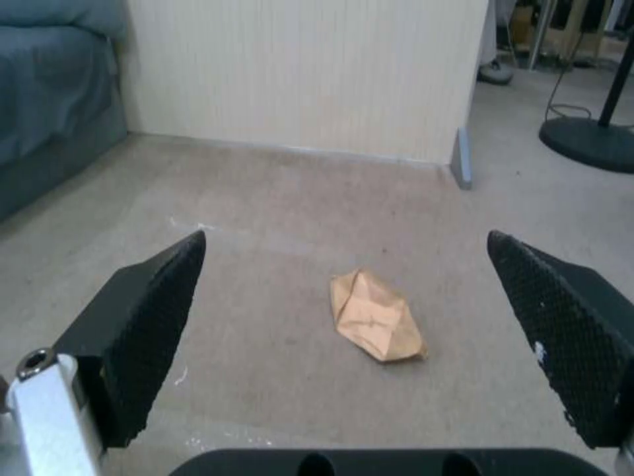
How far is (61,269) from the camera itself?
72.3 cm

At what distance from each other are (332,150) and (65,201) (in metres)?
0.85

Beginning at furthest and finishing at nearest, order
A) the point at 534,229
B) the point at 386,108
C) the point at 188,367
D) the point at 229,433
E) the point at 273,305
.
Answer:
the point at 386,108, the point at 534,229, the point at 273,305, the point at 188,367, the point at 229,433

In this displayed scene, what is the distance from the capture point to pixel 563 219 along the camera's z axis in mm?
944

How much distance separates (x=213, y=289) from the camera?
0.68 m

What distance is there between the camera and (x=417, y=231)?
2.856 feet

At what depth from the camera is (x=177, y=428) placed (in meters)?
0.47

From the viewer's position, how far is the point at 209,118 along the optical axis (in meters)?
1.21

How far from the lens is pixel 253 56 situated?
109.7 cm

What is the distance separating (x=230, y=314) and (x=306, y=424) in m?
0.23

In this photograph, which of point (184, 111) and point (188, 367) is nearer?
point (188, 367)

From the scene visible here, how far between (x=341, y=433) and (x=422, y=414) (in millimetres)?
131

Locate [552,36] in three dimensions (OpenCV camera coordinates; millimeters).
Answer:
(1999, -1285, 2743)

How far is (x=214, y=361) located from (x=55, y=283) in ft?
1.40

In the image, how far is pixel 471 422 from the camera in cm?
49.2

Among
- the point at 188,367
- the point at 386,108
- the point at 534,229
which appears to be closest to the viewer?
the point at 188,367

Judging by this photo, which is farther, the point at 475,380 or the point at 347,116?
the point at 347,116

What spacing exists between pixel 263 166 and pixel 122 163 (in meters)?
0.47

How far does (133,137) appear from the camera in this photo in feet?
4.01

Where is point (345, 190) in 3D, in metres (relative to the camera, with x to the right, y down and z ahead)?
(0.083, -0.108, 1.010)

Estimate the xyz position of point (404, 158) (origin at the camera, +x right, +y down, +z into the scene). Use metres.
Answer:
(0.317, -0.216, 1.195)

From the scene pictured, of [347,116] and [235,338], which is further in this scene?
[347,116]

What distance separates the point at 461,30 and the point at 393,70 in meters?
0.22
